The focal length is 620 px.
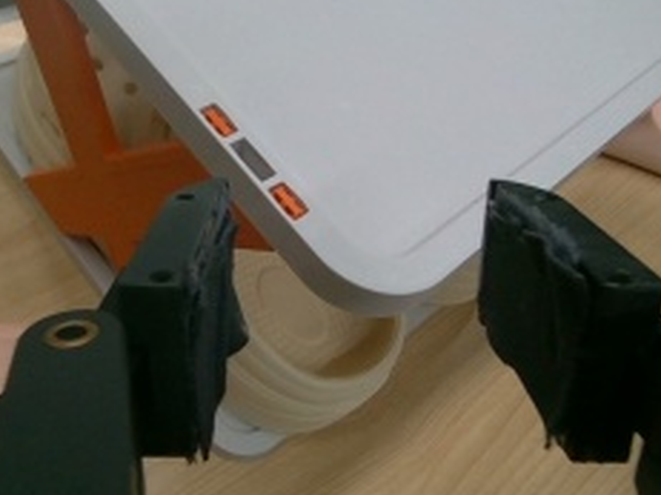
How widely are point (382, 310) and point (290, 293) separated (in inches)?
5.48

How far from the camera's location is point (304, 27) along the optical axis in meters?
0.176

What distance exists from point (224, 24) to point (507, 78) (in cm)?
8.7

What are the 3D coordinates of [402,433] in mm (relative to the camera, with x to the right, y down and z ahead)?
(34, 89, 305)

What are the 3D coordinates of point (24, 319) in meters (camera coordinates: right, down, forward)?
(-0.139, 0.033, 0.276)

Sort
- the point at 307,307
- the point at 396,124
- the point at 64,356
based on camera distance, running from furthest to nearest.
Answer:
the point at 307,307, the point at 396,124, the point at 64,356

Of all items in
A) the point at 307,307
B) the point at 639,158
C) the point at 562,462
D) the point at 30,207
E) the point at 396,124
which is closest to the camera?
the point at 396,124

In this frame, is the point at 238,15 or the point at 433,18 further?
the point at 433,18

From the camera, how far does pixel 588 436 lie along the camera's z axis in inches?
3.24

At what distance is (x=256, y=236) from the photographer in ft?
0.516

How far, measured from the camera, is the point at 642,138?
44.1 cm

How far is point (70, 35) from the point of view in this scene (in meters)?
0.179

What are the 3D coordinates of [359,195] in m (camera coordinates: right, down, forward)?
(0.007, -0.013, 0.151)

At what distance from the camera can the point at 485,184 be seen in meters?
0.165

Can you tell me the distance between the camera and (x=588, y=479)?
32.4 cm

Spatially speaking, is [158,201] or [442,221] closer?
[442,221]

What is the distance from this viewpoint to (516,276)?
0.304 feet

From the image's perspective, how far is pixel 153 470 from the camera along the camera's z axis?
0.262m

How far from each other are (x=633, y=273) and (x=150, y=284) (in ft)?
0.187

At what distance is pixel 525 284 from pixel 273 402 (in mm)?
173

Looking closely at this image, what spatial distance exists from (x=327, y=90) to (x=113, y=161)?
78 millimetres

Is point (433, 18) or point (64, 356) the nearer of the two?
point (64, 356)
